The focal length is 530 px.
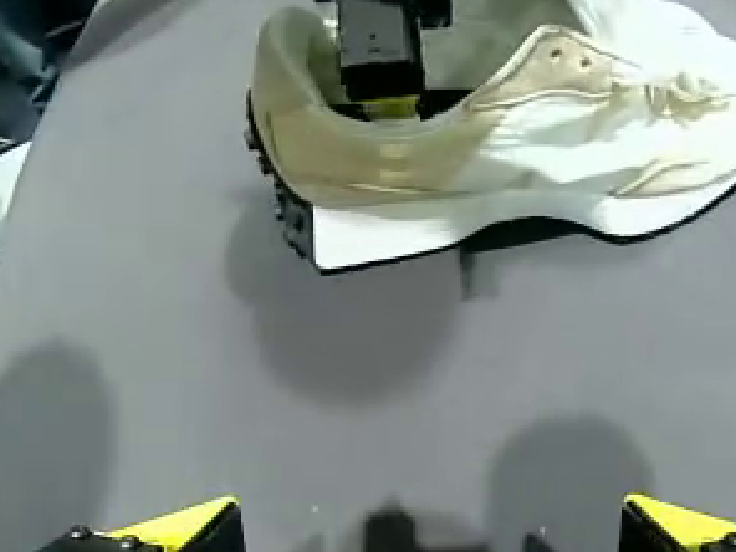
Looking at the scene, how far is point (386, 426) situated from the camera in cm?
22.9

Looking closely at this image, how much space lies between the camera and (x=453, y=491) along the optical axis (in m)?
0.21

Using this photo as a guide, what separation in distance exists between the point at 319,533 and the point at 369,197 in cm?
14.9

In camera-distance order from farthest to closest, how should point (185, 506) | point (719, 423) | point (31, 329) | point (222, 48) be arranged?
point (222, 48), point (31, 329), point (185, 506), point (719, 423)

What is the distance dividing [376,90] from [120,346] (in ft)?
0.75

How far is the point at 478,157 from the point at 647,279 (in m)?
0.11

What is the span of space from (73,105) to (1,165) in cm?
54.1

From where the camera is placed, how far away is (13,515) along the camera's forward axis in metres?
0.24

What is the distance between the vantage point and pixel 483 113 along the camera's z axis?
0.19 metres

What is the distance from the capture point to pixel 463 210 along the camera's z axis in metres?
0.23

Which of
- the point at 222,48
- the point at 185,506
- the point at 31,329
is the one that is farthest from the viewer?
the point at 222,48

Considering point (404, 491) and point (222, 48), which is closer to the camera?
point (404, 491)

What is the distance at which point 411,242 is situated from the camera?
249 mm

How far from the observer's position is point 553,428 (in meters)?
0.21

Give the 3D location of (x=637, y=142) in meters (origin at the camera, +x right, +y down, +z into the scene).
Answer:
(0.121, -0.063, 0.212)

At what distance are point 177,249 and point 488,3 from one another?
0.704 feet

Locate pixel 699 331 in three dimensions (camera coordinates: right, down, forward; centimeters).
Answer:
(16.0, 2.5, 21.8)

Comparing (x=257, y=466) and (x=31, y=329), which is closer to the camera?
(x=257, y=466)

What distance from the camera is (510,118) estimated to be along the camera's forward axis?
18.8 cm

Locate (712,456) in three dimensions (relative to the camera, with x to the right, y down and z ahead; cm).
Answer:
(15.4, 8.0, 19.0)

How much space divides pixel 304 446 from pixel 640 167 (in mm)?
202

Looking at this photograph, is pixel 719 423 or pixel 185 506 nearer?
pixel 719 423

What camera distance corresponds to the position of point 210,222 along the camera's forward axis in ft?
0.99
